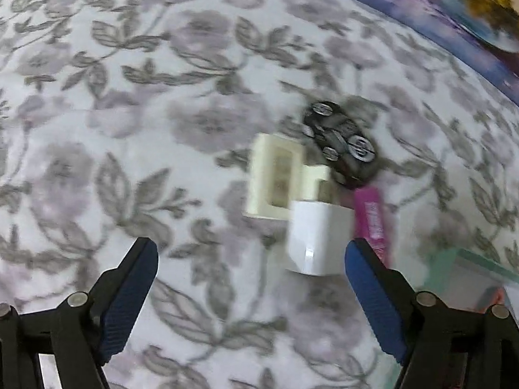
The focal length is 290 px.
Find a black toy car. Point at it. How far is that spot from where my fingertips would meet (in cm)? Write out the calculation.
Where the fingertips would meet: at (248, 240), depth ≈ 13.1 cm
Black toy car: at (341, 141), depth ≈ 19.4 cm
Ahead = object depth - fingertip depth = 19.4 - 13.1 = 6.3 cm
Right of the fingertips ≈ 6.5 cm
Down from the fingertips ≈ -5.2 cm
Distance = √(ahead² + right² + down²) = √(6.3² + 6.5² + (-5.2)²) = 10.4 cm
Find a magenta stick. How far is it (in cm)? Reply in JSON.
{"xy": [372, 218], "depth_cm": 19.0}
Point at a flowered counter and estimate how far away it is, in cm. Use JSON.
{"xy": [73, 107], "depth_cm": 20.8}
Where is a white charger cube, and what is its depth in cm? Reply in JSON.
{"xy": [316, 241], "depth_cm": 15.2}
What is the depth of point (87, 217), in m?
0.177
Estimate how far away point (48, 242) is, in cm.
16.6
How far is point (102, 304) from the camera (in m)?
0.068
